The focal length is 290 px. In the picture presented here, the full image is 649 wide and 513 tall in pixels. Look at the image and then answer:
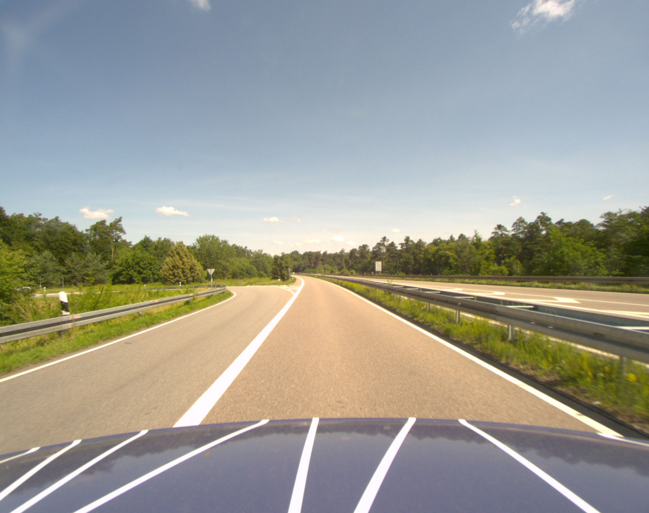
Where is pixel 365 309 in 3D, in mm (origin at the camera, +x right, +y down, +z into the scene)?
(1757, 2304, 12328)

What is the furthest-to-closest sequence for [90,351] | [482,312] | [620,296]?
[620,296], [90,351], [482,312]

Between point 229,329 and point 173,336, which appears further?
point 229,329

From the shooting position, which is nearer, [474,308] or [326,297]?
[474,308]

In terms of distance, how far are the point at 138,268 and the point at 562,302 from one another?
84819mm

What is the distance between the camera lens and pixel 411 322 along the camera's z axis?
8744 mm

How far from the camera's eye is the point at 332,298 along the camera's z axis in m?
17.7

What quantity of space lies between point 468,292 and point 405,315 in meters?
9.62

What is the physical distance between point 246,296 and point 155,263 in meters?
67.2

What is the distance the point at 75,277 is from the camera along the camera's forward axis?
6804 centimetres

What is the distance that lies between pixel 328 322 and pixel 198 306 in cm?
827

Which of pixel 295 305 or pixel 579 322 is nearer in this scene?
pixel 579 322

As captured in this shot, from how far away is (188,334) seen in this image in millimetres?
8281

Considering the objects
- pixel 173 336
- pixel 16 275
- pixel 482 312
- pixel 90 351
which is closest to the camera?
pixel 482 312

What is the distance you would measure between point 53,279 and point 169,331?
77072mm

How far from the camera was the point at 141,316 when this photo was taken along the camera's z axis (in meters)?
9.73

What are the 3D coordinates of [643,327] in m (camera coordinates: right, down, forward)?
(7.79, 1.75, 7.13)

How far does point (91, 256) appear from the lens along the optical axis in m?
70.3

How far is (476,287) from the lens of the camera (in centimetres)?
2221

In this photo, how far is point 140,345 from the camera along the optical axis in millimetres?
7018

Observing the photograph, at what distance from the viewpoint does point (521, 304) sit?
11785 mm

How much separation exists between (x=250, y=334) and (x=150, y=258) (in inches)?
3202

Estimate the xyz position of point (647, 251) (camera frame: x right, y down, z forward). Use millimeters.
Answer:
(18397, -273, 16903)
